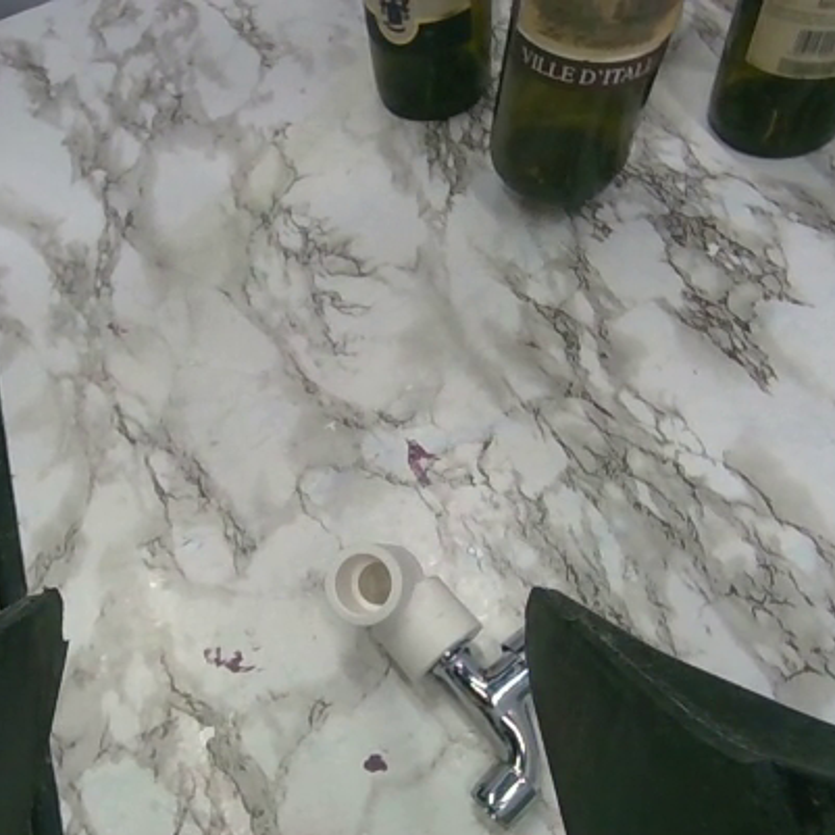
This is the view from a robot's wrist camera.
Operator: What about the white fitting near x=380, y=592, within 310 mm of the jaw tips? Yes or no?
Robot: Yes.
Operator: Can you tell me the distance from the gripper's fingers to the green wine bottle near x=796, y=61? Roughly is fine.
Robot: Around 423 mm.
Operator: In the left-right direction, how far is the dark bottle near x=582, y=57 from the fingers? Roughly is fine.
Robot: 123 mm right.
Operator: I'd like the distance from the camera to the dark bottle near x=582, y=57. Roughly is fine.
Robot: Around 359 mm.
